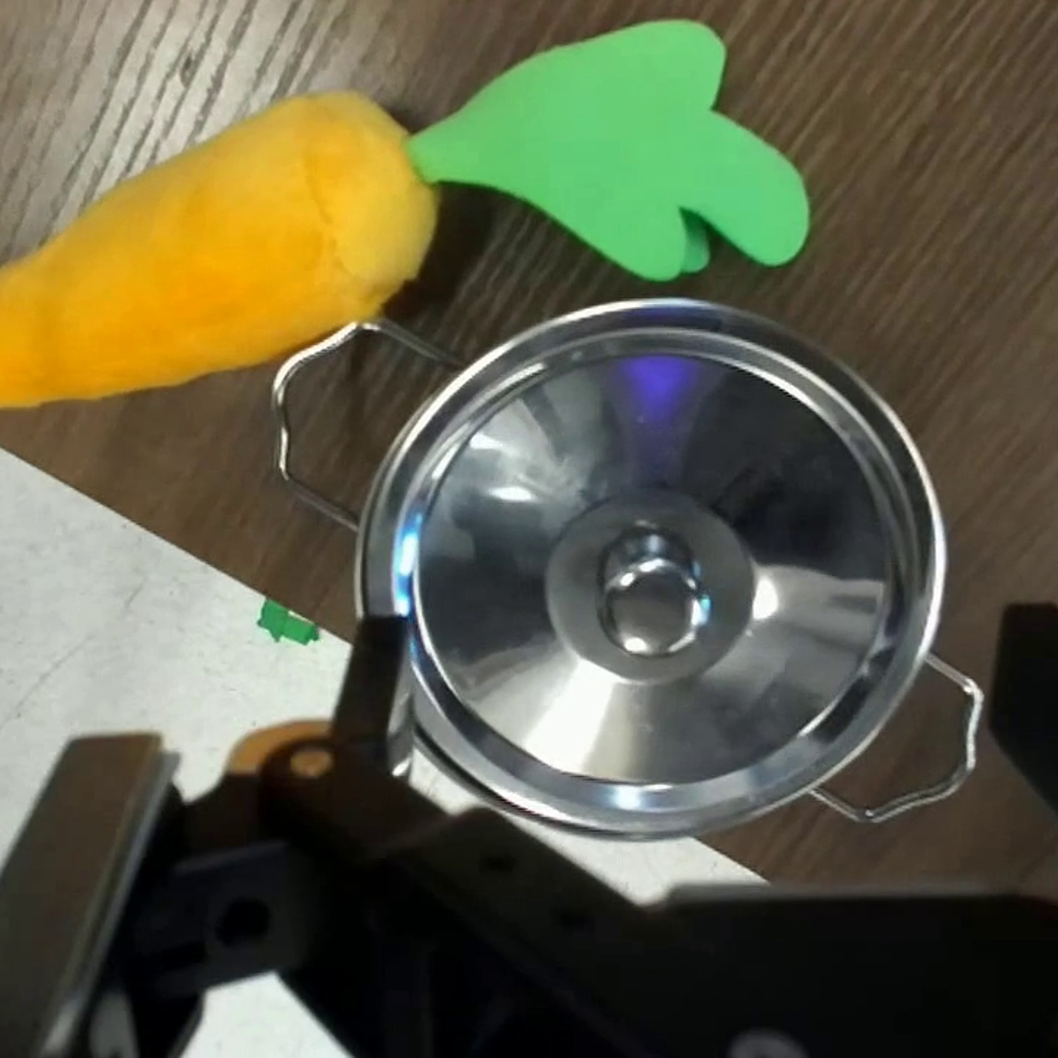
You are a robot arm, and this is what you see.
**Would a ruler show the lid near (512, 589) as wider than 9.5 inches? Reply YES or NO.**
NO

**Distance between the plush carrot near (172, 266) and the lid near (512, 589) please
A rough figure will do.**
3 inches

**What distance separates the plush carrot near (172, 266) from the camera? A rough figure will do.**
7 inches

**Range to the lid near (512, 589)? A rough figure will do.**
8 inches

